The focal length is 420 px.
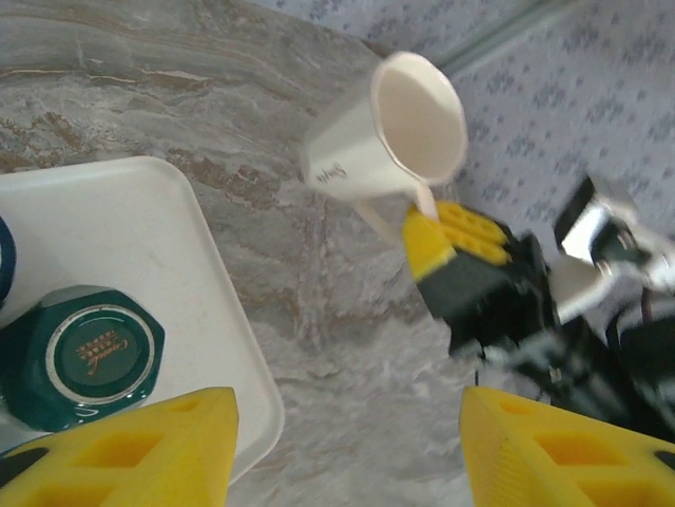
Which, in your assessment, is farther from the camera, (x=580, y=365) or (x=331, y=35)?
(x=331, y=35)

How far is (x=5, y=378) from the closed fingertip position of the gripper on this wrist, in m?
0.181

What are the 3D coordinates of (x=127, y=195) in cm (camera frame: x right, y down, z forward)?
(-17.3, -4.7, 33.0)

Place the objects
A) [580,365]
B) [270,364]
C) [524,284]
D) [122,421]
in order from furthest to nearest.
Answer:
[270,364] > [580,365] > [524,284] > [122,421]

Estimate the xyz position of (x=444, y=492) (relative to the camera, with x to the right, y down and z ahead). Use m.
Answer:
(0.127, 0.296, 0.510)

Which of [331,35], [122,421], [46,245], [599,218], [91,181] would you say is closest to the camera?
[122,421]

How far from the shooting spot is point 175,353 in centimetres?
32.8

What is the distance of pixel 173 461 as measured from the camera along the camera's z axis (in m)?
0.062

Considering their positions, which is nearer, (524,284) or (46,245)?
(524,284)

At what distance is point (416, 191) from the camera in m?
0.262

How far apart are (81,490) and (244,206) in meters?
0.364

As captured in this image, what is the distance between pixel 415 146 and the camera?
0.292 m

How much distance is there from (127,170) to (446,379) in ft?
1.511

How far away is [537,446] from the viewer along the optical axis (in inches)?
2.52

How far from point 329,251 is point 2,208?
11.51 inches

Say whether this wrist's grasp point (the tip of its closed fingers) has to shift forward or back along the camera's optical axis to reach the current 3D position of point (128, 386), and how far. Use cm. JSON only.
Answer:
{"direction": "forward", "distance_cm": 10.8}

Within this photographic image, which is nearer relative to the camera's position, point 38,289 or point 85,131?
point 38,289

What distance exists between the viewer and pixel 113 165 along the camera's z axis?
0.322 meters

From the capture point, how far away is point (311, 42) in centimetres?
53.6

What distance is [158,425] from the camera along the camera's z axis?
7.1cm

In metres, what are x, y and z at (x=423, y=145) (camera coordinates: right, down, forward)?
(0.057, -0.076, 0.291)

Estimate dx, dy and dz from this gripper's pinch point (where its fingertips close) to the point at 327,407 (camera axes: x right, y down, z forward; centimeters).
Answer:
(-1.7, 12.0, 32.7)

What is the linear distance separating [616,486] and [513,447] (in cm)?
1.4

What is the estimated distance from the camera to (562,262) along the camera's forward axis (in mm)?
259

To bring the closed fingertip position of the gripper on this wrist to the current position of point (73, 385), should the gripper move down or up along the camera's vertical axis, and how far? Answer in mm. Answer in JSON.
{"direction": "down", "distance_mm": 24}

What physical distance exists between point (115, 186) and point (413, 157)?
0.233 m

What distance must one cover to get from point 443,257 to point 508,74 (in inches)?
23.23
